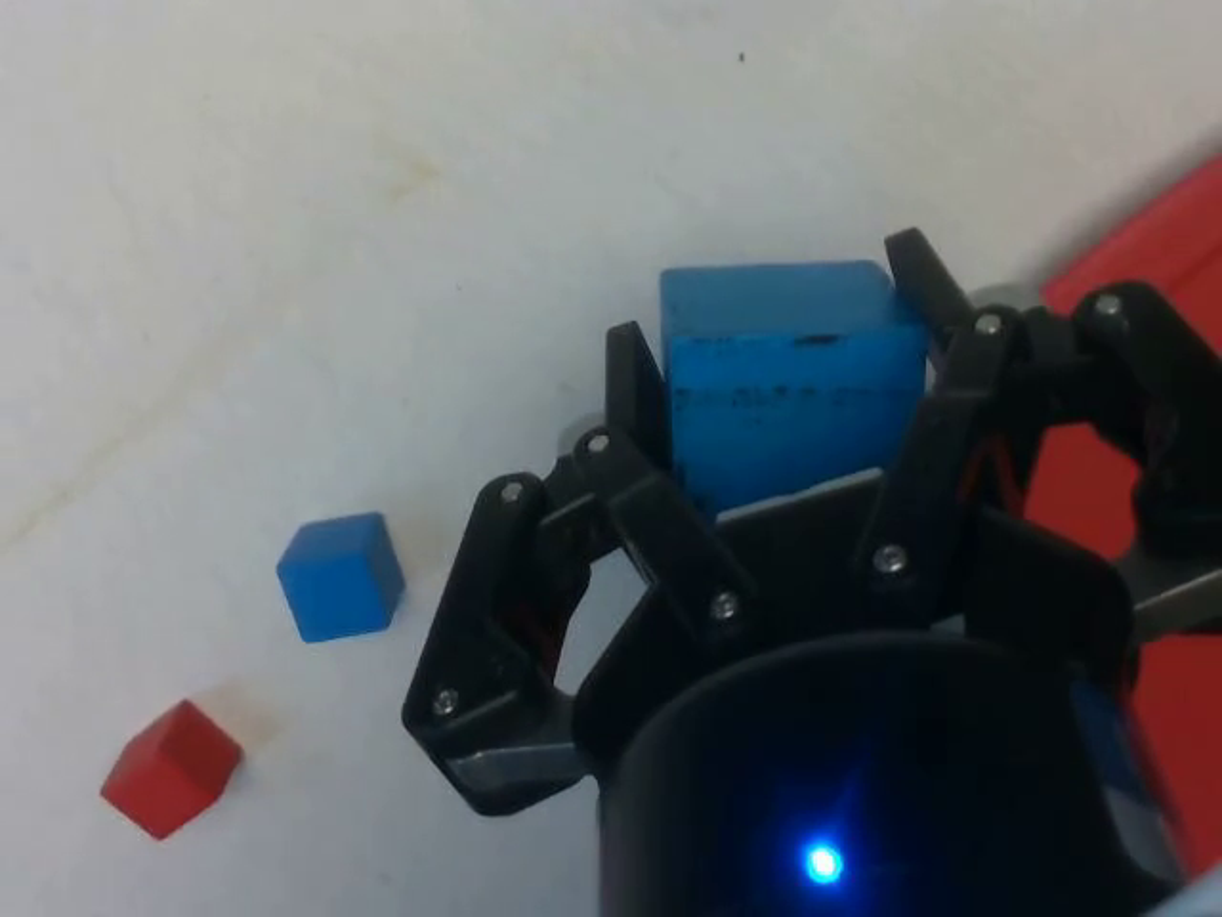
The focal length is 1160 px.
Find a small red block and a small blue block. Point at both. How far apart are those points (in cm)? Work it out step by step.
Small red block: pixel (172, 772), depth: about 39.1 cm
Small blue block: pixel (340, 577), depth: about 36.0 cm
Difference in the image plane: about 9.2 cm
Depth difference = 39.1 - 36.0 = 3.1 cm
Straight-line distance = sqrt(difference in the image plane^2 + depth difference^2) = sqrt(9.2^2 + 3.1^2) = 9.7 cm
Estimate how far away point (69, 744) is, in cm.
42.1
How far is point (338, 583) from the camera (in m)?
0.36
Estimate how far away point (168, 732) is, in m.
0.40
